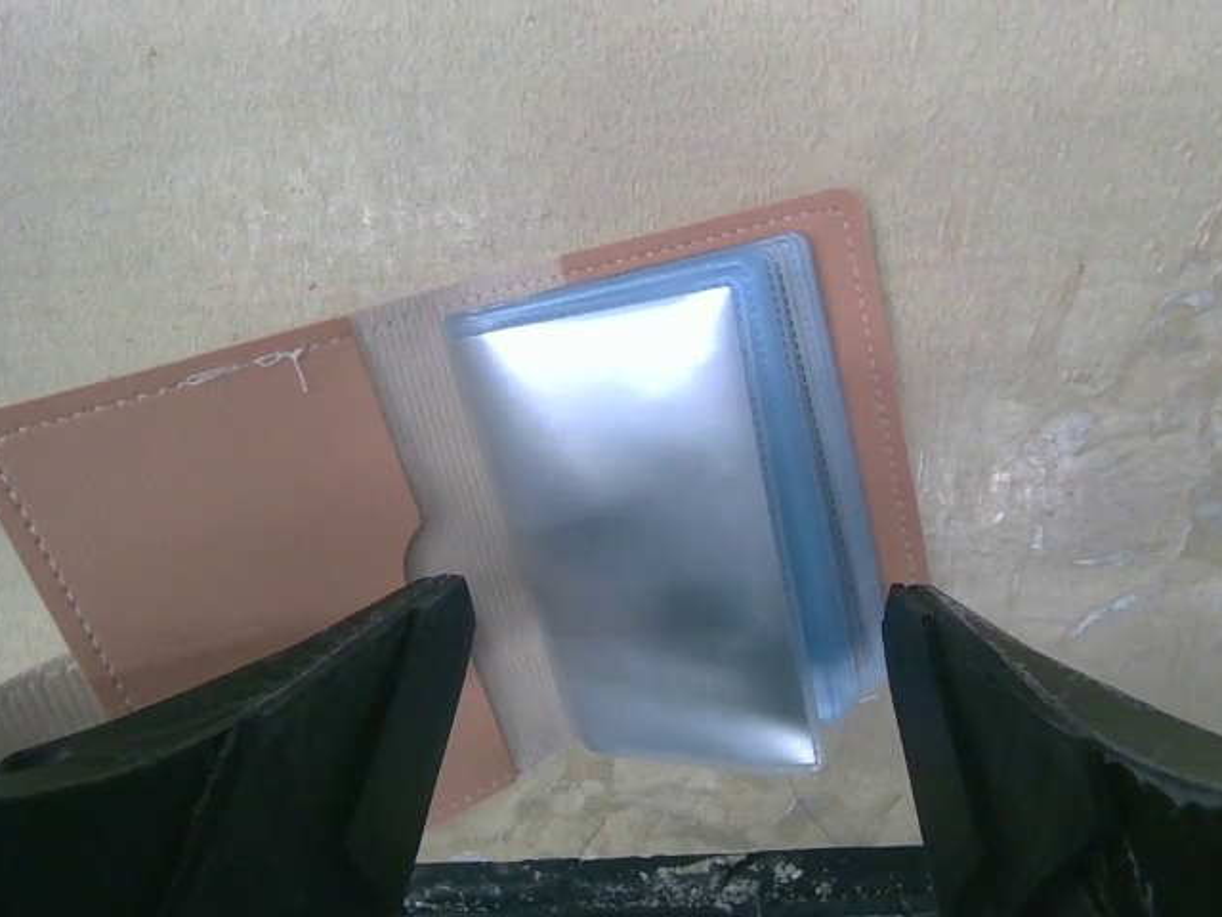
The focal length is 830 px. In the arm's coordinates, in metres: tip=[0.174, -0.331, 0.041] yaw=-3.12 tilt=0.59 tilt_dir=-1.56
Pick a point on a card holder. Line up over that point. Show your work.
Card holder: at (648, 381)
Where the gripper would land: (678, 574)
Gap right in the image: about -0.005 m
Gap up in the image: about 0.037 m
Image right, in the arm's axes = (cos(yaw), sin(yaw)) = (cos(-3.12), sin(-3.12)) = (-1.000, -0.022)
Image up, in the arm's axes = (-sin(yaw), cos(yaw)) = (0.022, -1.000)
Move = gap right * image right + gap up * image up = -0.005 * (-1.000, -0.022) + 0.037 * (0.022, -1.000) = (0.006, -0.037) m
Goal = tip + move = (0.174, -0.331) + (0.006, -0.037) = (0.180, -0.368) m
Length of the move = sqrt(0.006^2 + (-0.037)^2) = 0.037 m
Lined up before the move (within 0.02 m)? 0.037 >= 0.02, so no
